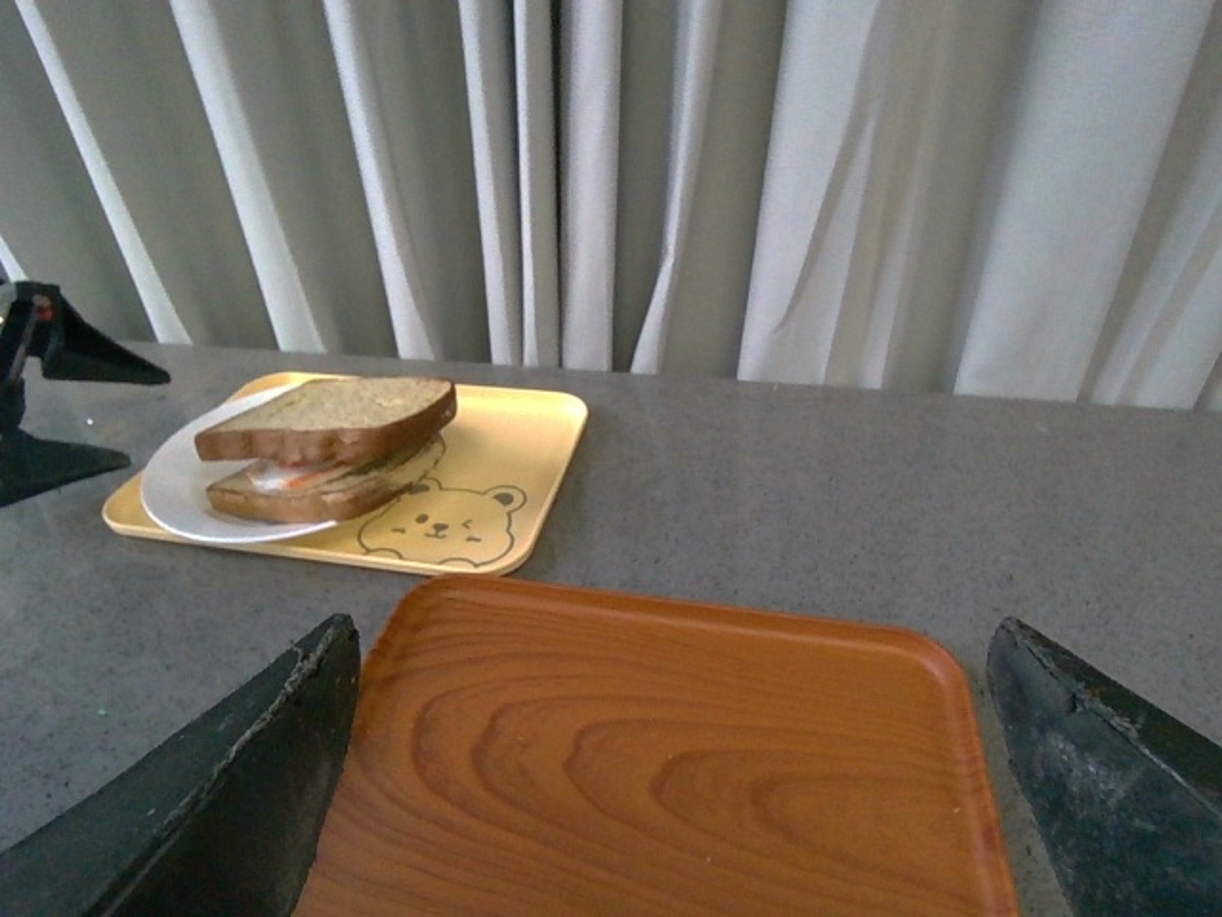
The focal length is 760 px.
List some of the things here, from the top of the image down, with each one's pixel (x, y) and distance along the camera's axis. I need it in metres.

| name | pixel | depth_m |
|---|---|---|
| white curtain | [978, 197] | 0.572 |
| sandwich | [323, 449] | 0.478 |
| white plate | [176, 480] | 0.539 |
| yellow bear tray | [484, 509] | 0.527 |
| brown wooden tray | [516, 747] | 0.364 |

